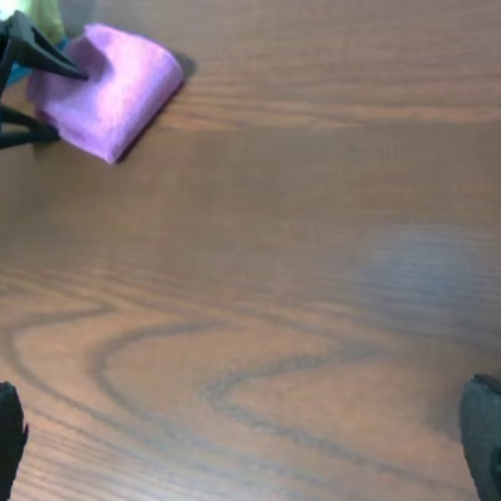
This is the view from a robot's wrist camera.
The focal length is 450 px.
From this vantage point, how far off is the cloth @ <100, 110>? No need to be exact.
42 cm
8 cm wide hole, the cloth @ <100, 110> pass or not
nope
